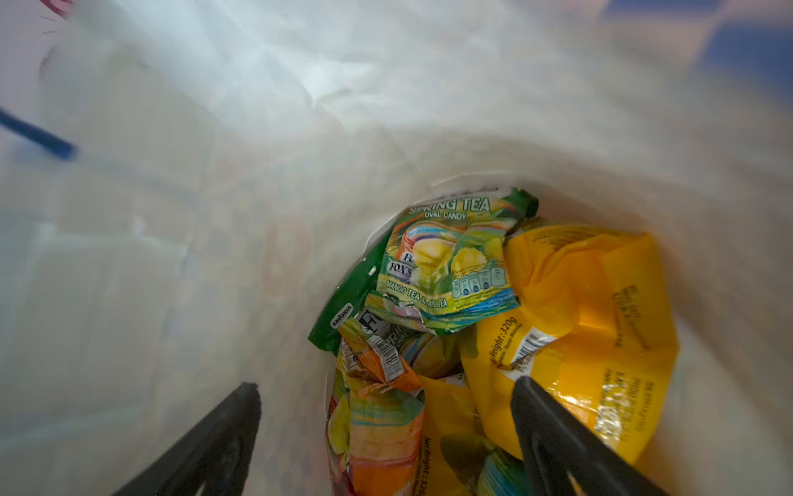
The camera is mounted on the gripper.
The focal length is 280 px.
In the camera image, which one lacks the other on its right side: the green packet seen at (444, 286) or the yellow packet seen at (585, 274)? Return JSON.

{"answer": "the yellow packet"}

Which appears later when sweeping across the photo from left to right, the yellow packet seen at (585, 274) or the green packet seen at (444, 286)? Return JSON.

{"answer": "the yellow packet"}

